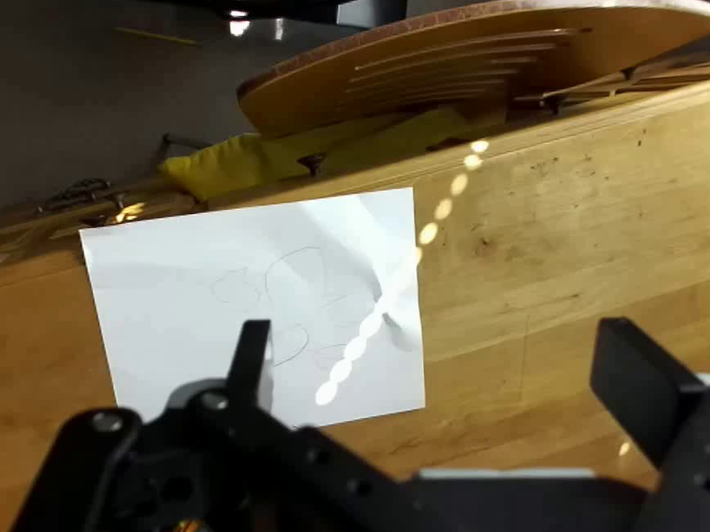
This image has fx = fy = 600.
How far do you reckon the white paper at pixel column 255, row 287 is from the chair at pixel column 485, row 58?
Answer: About 29 cm.
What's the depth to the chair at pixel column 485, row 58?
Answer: About 54 cm.
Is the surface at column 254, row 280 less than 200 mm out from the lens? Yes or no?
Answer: No.
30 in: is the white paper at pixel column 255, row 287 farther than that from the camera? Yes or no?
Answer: No.
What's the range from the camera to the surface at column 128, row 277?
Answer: About 48 cm.
